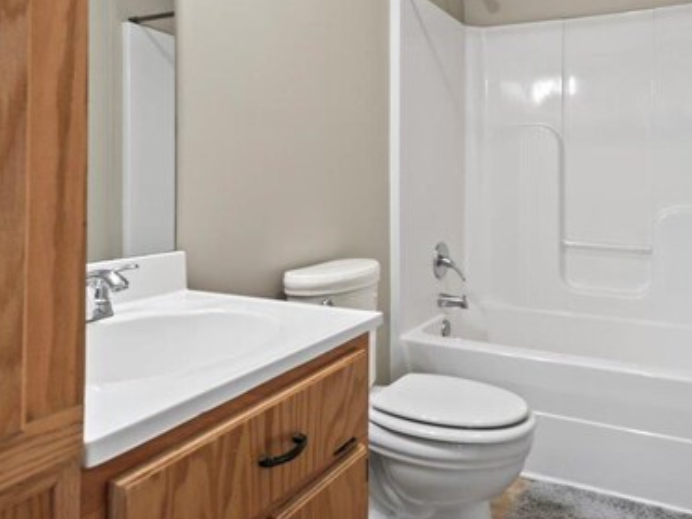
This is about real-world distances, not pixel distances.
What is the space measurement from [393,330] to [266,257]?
77 cm

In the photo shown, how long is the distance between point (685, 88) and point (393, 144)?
141 cm

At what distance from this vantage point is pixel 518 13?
2745 millimetres

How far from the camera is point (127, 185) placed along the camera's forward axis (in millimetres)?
1332

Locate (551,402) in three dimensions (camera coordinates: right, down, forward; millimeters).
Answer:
(744, 512, 2005)

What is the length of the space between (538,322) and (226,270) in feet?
5.89

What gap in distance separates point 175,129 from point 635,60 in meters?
2.16

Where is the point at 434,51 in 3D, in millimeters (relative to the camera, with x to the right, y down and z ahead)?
(412, -967, 2507)

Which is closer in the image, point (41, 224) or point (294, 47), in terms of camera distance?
point (41, 224)

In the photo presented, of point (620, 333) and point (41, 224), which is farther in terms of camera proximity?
point (620, 333)

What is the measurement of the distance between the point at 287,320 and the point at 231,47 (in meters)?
0.82

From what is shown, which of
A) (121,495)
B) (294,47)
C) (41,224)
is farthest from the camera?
(294,47)

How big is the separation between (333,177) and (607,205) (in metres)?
1.48

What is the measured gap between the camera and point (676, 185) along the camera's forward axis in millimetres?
2445

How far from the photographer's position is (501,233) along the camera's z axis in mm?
2893

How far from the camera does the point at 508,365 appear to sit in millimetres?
2052

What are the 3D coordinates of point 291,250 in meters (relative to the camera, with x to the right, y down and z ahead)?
(-0.16, -0.03, 1.78)

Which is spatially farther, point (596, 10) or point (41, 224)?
point (596, 10)

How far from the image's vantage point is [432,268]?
101 inches

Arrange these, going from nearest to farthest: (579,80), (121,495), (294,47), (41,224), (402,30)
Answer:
(41,224)
(121,495)
(294,47)
(402,30)
(579,80)

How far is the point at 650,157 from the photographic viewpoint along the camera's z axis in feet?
8.18

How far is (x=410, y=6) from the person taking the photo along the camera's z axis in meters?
2.26

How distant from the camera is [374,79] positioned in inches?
84.0
